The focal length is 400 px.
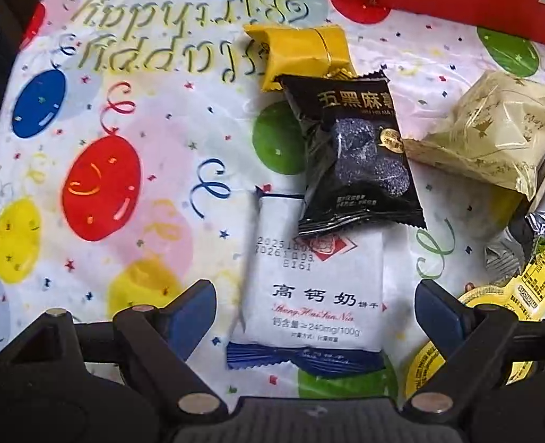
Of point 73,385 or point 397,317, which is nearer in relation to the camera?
point 73,385

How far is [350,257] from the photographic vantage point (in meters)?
0.167

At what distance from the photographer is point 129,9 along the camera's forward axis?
213 millimetres

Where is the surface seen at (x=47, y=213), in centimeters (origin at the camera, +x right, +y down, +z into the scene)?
(-11.6, -0.2, 18.1)

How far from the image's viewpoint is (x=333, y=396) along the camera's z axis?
159 mm

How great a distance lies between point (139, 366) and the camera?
78 mm

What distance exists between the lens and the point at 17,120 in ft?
0.641

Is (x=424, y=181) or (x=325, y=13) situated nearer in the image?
(x=424, y=181)

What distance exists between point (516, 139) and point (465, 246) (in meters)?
0.058

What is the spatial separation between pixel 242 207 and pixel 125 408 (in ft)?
0.419

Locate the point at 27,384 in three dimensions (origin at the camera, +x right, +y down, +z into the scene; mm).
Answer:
(-48, 32, 62)

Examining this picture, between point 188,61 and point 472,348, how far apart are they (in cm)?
19.2

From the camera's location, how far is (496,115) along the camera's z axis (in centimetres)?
14.1

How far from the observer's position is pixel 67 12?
216 millimetres

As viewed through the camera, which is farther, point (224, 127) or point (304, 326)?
point (224, 127)

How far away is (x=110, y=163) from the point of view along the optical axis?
0.187 m

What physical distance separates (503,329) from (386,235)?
94 millimetres

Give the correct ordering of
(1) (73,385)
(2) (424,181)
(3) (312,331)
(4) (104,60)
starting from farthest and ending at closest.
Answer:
(4) (104,60)
(2) (424,181)
(3) (312,331)
(1) (73,385)

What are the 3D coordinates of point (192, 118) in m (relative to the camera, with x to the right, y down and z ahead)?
(-0.040, -0.050, 0.192)

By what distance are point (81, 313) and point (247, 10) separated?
186 mm

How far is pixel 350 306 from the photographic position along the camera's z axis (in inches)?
6.36

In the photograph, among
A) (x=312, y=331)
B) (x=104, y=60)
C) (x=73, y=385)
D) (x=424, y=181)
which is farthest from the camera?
(x=104, y=60)
